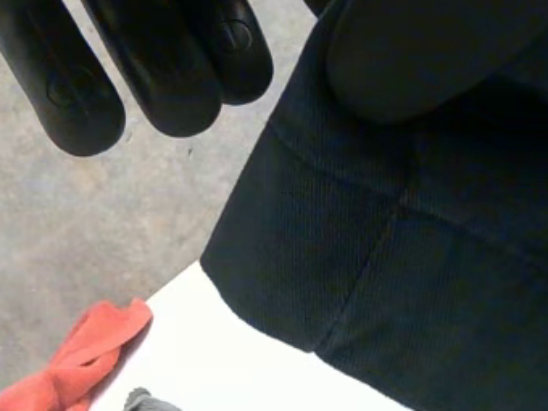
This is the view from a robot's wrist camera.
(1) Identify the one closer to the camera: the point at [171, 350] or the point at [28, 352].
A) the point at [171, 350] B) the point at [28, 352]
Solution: A)
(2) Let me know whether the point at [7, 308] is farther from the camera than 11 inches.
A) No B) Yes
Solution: B)
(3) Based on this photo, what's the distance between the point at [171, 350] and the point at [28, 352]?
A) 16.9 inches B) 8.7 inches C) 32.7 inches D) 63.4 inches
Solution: B)
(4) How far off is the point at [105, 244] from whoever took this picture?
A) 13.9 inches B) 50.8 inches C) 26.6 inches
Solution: C)
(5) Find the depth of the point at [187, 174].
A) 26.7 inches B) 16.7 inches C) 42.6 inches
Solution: A)
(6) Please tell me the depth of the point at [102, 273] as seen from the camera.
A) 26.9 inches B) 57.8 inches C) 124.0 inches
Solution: A)
